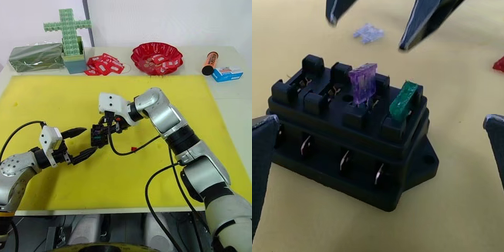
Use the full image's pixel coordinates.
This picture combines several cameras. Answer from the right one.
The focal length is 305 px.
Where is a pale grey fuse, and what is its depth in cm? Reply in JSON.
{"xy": [368, 34], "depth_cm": 23.1}
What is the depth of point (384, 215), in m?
0.118
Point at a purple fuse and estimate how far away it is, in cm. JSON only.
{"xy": [362, 82], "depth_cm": 12.5}
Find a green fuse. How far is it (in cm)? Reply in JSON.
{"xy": [405, 99], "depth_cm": 12.0}
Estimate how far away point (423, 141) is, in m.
0.140
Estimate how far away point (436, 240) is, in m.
0.108
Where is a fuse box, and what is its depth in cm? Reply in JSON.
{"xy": [350, 141], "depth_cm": 12.3}
